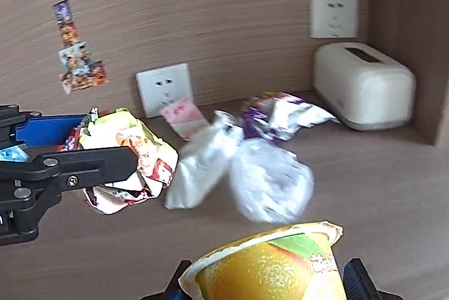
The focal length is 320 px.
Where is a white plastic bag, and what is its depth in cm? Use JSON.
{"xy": [270, 185], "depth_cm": 31.3}
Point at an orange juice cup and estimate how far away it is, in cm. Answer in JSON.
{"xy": [273, 295], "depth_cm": 8.4}
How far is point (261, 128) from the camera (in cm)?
37.5
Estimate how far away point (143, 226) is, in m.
0.32
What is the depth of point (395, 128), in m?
0.45
